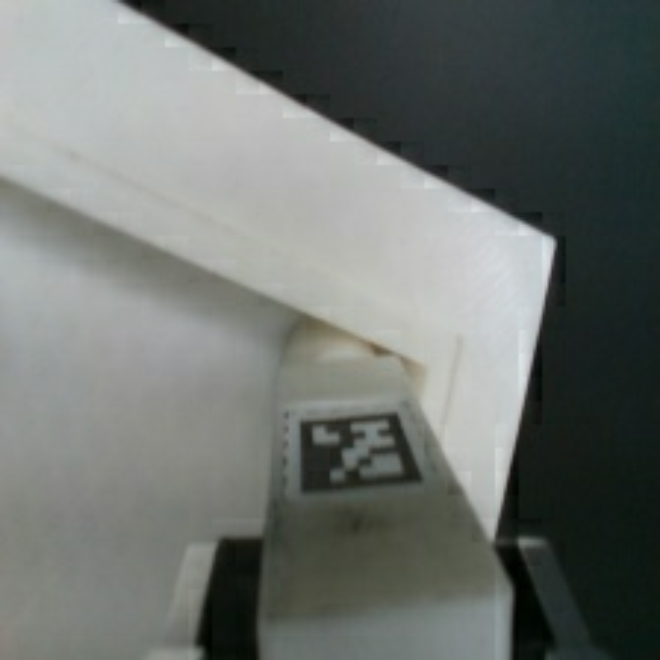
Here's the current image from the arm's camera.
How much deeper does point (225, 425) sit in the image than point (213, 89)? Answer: Roughly 3.8 cm.
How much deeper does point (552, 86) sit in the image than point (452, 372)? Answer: Roughly 2.3 cm.
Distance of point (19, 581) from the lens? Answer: Roughly 14.3 cm.
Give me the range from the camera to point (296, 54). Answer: Roughly 13.4 cm.
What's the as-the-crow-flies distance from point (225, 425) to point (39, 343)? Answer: Roughly 5.3 cm.
